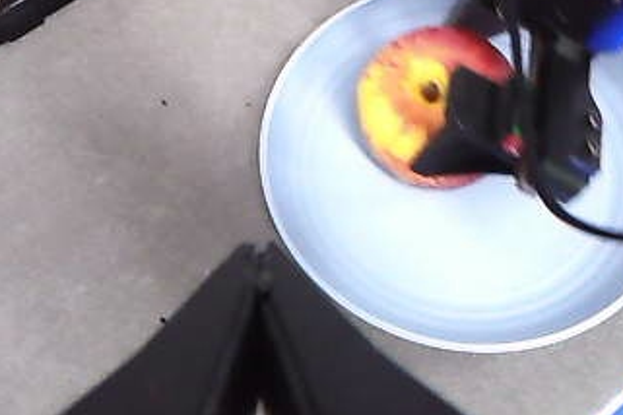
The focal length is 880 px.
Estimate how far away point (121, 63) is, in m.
0.505
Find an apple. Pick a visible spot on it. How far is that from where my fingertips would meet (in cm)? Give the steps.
Where the fingertips would meet: at (264, 306), depth ~ 12.3 cm
Apple: at (404, 84), depth ~ 42.4 cm
Ahead = object depth - fingertip depth = 42.4 - 12.3 = 30.1 cm
Right of the fingertips ~ 7.0 cm
Down from the fingertips ~ -3.5 cm
Distance = sqrt(ahead**2 + right**2 + down**2) = sqrt(30.1**2 + 7.0**2 + (-3.5)**2) = 31.1 cm
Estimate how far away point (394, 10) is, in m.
0.479
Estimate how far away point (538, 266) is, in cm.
41.2
